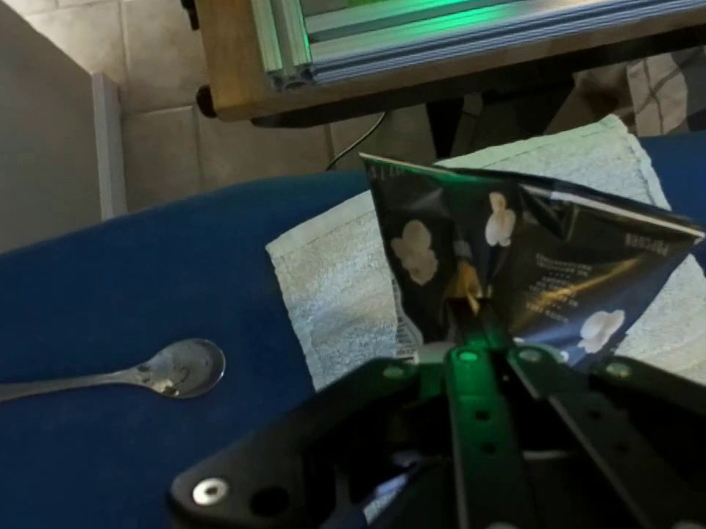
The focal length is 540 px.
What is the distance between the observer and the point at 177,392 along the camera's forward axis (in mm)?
309

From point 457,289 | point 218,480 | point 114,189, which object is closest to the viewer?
point 218,480

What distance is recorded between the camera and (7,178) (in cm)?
85.9

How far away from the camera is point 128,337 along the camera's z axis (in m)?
0.326

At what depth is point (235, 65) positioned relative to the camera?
447 millimetres

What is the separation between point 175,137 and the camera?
1.224 m

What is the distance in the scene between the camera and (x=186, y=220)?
33.5 cm

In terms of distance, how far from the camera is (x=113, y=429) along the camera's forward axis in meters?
0.319

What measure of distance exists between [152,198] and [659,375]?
1.240m

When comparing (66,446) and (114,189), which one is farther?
(114,189)

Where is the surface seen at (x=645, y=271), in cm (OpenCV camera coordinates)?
(8.7, 0.2, 15.8)

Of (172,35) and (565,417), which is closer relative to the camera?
(565,417)

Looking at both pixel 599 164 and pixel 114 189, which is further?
pixel 114 189

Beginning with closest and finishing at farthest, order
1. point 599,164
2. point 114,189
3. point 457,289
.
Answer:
point 457,289 < point 599,164 < point 114,189

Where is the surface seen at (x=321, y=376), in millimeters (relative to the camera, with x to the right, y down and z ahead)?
(-18, 65, 311)

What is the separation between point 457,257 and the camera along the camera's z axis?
0.163 metres

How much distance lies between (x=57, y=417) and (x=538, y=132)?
1.718 feet

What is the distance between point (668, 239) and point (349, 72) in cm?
32.5

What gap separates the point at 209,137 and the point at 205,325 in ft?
3.191

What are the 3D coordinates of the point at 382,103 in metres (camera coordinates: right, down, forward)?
(0.028, -0.148, 0.496)

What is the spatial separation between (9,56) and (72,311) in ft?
2.560

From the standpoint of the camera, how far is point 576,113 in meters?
1.020

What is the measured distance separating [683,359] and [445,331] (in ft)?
0.703
